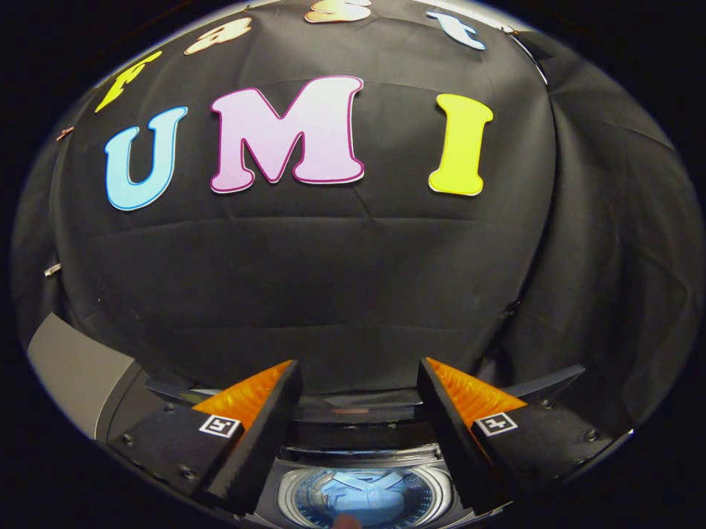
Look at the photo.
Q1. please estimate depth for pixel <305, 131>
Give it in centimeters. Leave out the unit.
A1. 58.0

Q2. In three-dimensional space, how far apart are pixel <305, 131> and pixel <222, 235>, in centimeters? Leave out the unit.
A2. 43.6

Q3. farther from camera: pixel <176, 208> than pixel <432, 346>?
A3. no

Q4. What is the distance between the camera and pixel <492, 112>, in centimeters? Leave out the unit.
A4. 55.5

